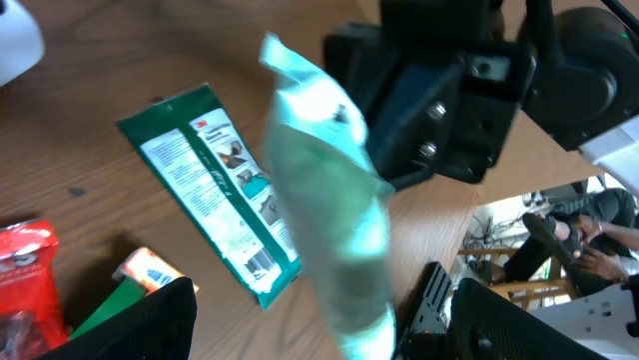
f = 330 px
Question: Distance, the white label near (170, 153) to the light green packet near (183, 135)? Round it.
Answer: 3 centimetres

Question: Which is more close to camera, the light green packet or the red bag?
Answer: the red bag

Question: Check whether the width of the light green packet is under 6.1 centimetres. True or false?
Answer: false

Question: What's the biggest dimension of the light green packet? Round it.
Answer: 30 centimetres

Question: What's the camera depth reading for the white label near (170, 153)? Round it.
Answer: 41 centimetres

